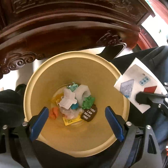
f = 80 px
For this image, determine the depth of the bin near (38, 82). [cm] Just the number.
18.4

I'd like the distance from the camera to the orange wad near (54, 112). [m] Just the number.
0.354

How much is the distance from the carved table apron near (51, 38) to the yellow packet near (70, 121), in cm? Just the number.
35.8

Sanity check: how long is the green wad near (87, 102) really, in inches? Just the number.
2.9

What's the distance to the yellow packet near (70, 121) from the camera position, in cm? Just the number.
37.1

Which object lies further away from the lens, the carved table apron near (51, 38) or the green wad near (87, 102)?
green wad

